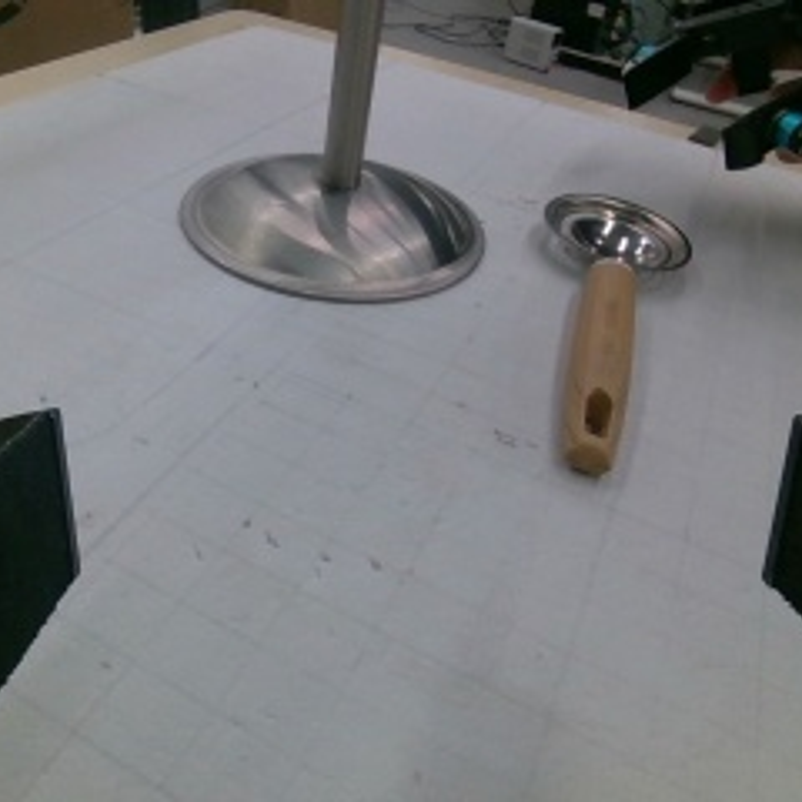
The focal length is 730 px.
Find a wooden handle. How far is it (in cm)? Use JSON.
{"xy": [599, 355], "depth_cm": 27.3}
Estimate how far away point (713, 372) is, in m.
0.305
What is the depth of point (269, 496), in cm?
22.2
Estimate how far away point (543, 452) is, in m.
0.253
